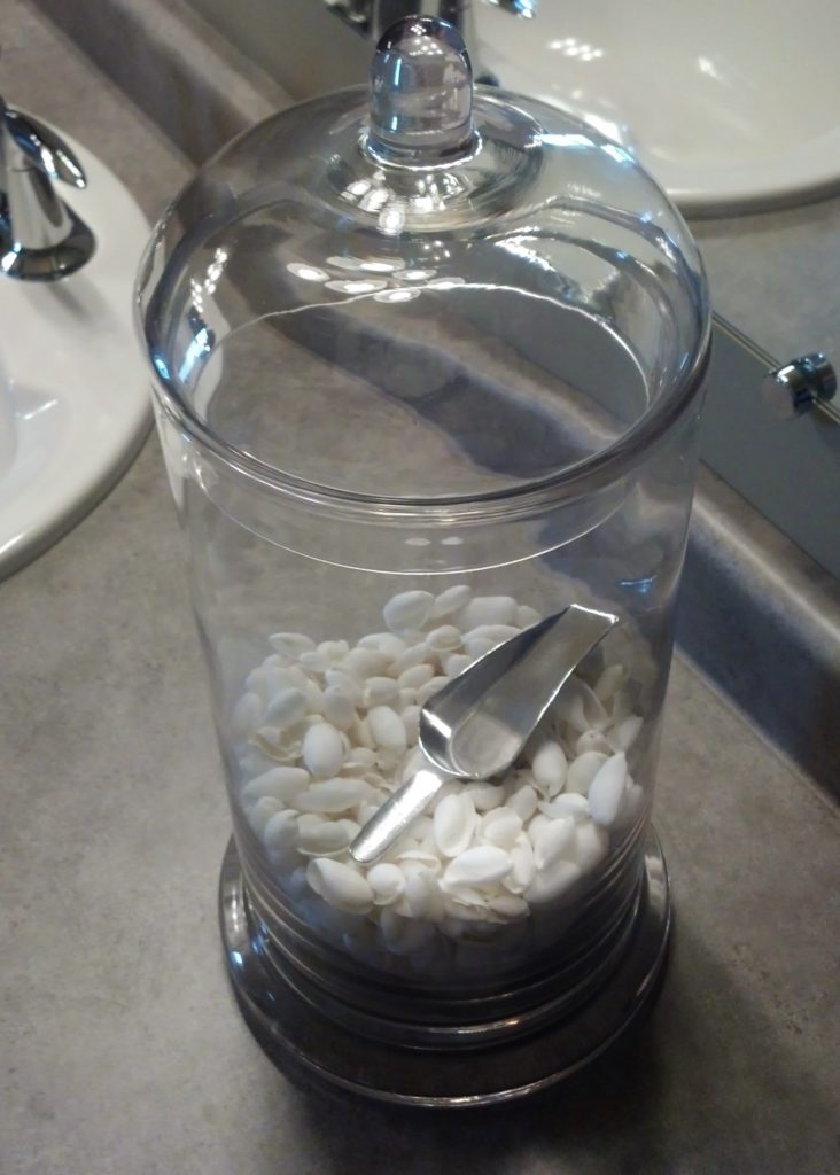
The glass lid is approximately 163mm in width.
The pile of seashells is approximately 119mm in width.
